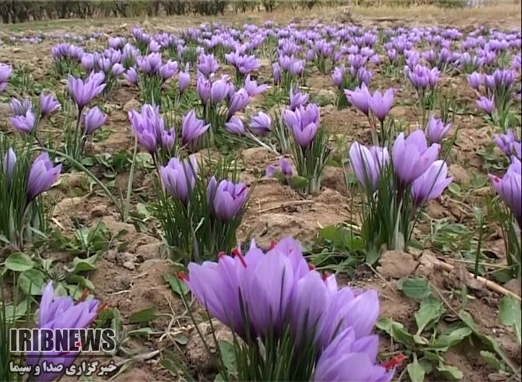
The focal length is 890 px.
nearer the camera, the spot at pixel (128, 274) or the purple flower cluster located at (293, 307)	the purple flower cluster located at (293, 307)
the purple crocus flower located at (412, 156) depth	28.3 inches
distance between the purple crocus flower located at (412, 156) and the purple flower cluster located at (293, 307)	10.0 inches
the small rock located at (397, 264) depth value	29.9 inches
d(the spot at pixel (241, 284), the small rock located at (397, 264))	10.8 inches
straight-line distance the spot at pixel (151, 323) to the spot at pixel (128, 274)	3.7 inches
the spot at pixel (151, 323)/the spot at pixel (241, 284) farther from lens	the spot at pixel (151, 323)
